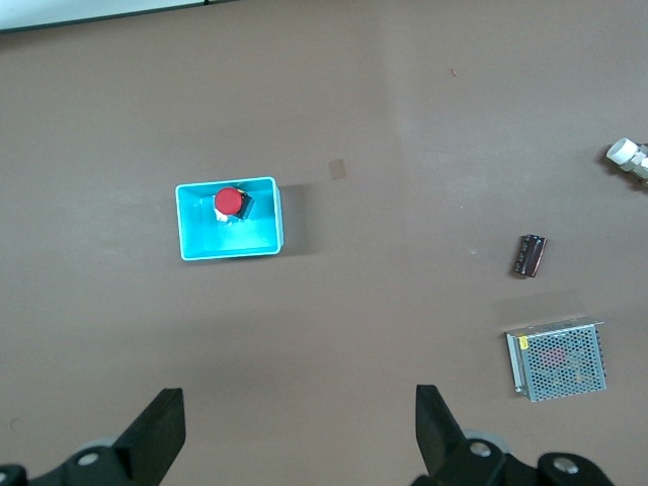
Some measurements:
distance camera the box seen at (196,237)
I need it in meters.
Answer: I'd say 0.603 meters.
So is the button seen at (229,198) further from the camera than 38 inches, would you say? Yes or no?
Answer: no
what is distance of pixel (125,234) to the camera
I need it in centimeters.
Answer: It's 63.5 centimeters away.
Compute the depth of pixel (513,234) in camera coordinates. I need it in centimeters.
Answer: Depth: 59.8 centimeters.
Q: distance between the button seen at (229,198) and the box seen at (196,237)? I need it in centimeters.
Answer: approx 10.3 centimeters
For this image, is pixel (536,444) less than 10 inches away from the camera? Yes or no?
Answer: no
